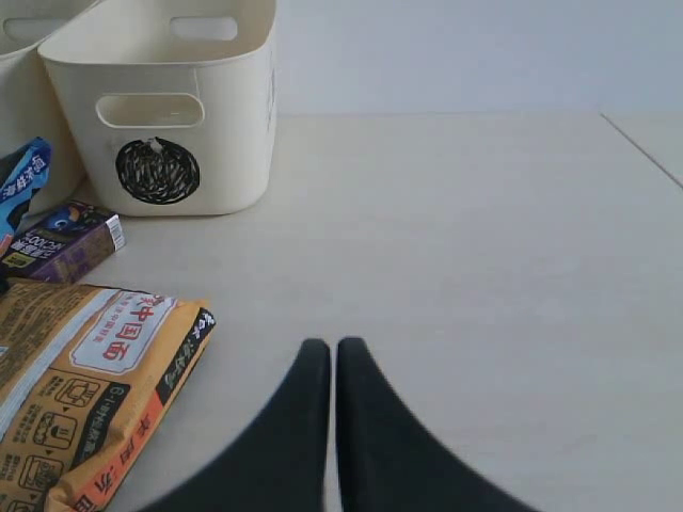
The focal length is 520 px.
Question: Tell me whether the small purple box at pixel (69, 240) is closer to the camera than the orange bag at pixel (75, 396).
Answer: no

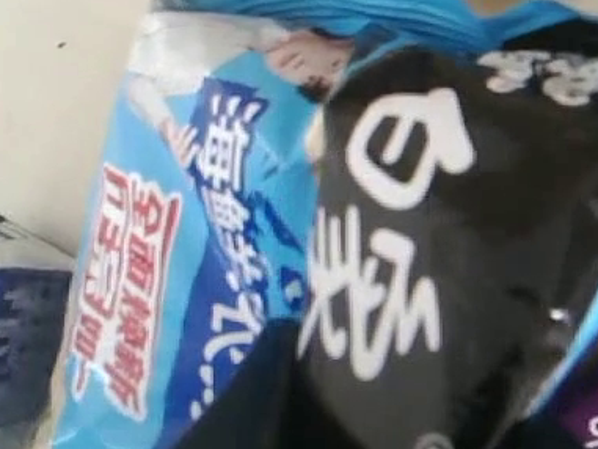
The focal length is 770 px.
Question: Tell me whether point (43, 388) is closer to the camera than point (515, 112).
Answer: no

